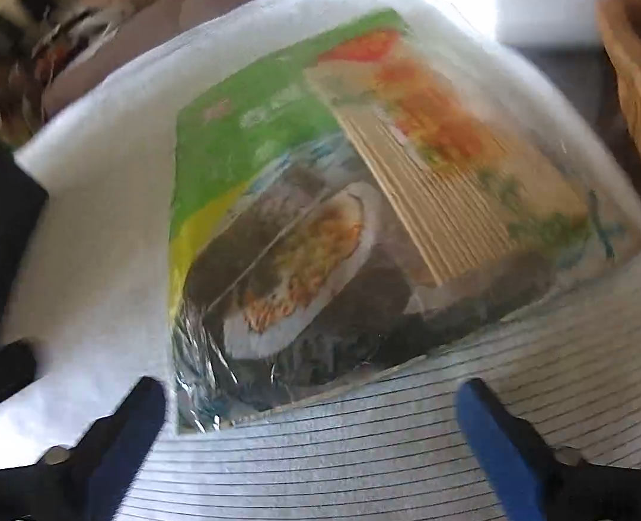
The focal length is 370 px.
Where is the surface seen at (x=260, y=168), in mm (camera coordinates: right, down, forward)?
(-37, -57, 219)

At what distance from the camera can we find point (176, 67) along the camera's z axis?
405mm

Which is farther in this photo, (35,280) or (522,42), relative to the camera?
(35,280)

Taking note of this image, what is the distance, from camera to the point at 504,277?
0.135 m

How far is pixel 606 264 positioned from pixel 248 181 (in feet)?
0.649

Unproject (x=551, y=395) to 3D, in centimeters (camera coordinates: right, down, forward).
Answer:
(8.5, 4.8, 10.7)

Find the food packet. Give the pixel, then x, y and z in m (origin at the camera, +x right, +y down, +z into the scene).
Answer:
(319,211), at (0.000, -0.025, 0.184)

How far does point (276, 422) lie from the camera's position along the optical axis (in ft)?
0.454

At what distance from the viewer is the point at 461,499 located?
0.328ft

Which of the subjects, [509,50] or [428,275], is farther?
[509,50]

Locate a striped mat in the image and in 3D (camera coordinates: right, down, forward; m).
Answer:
[379, 502], at (0.022, 0.087, 0.109)

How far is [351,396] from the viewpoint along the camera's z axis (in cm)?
13.4

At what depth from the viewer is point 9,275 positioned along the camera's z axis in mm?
275

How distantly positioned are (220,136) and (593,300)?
0.851 ft

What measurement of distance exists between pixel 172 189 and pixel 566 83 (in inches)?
11.26

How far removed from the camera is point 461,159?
0.556 feet

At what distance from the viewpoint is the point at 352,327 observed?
14.8 cm

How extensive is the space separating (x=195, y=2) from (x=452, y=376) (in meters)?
1.098

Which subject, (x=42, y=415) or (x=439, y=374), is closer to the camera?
(x=439, y=374)
